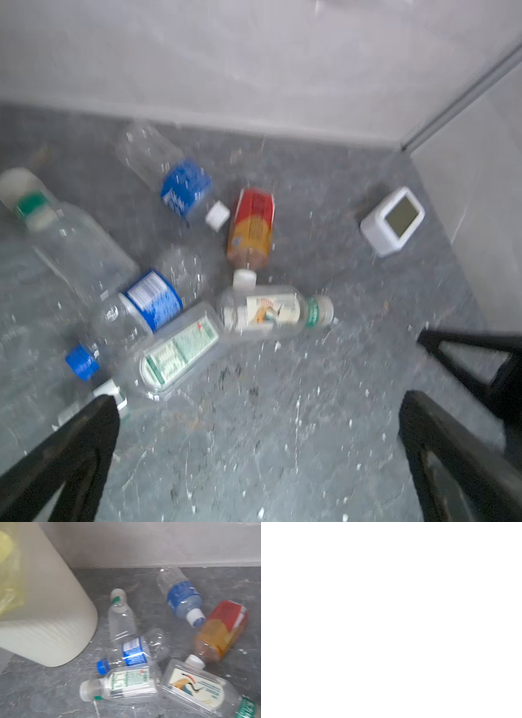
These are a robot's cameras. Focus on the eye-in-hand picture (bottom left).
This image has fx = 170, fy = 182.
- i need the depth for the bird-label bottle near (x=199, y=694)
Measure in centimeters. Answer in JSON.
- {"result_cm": 25.0}
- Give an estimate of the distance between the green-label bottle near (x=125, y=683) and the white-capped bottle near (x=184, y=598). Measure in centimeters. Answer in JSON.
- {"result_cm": 19.2}
